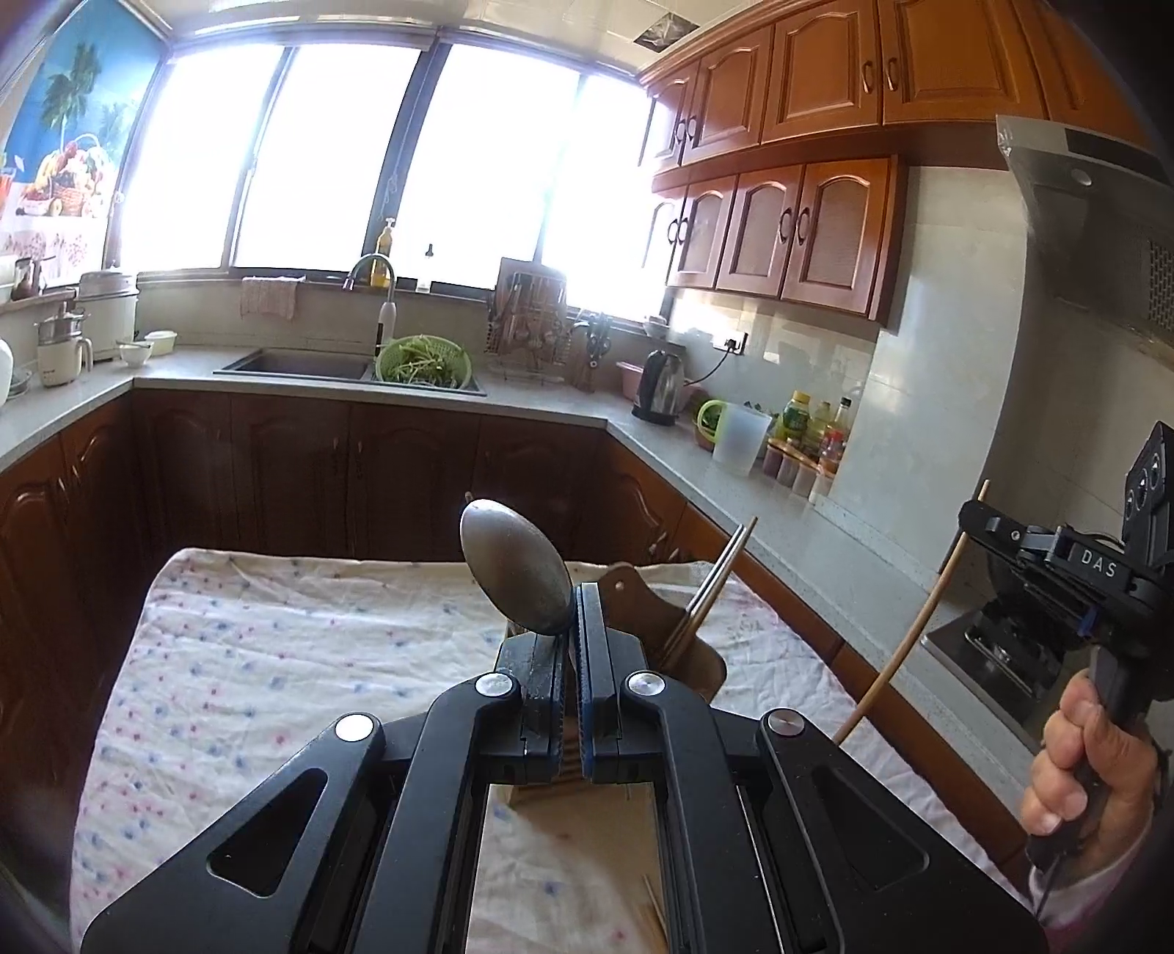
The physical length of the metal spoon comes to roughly 3.8 centimeters.
